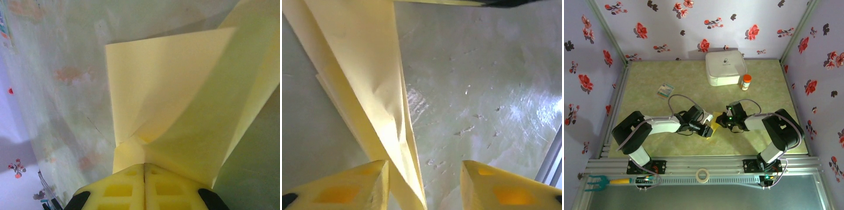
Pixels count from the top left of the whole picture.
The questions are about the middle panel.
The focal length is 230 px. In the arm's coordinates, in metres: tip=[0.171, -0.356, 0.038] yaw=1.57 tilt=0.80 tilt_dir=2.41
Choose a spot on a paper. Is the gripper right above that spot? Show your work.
Paper: at (360, 61)
Spot straight below the gripper: (397, 146)
Offset right in the picture ~ -0.019 m
Offset up in the picture ~ 0.041 m
Picture right, in the arm's axes = (cos(yaw), sin(yaw)) = (cos(1.57), sin(1.57)) = (0.001, 1.000)
Picture up, in the arm's axes = (-sin(yaw), cos(yaw)) = (-1.000, 0.001)
Move = offset right * picture right + offset up * picture up = -0.019 * (0.001, 1.000) + 0.041 * (-1.000, 0.001) = (-0.041, -0.019) m
New position = tip + move = (0.171, -0.356) + (-0.041, -0.019) = (0.130, -0.375) m
Distance to move = sqrt((-0.041)**2 + (-0.019)**2) = 0.045 m
Lined up (within 0.02 m)? 0.045 >= 0.02, so no
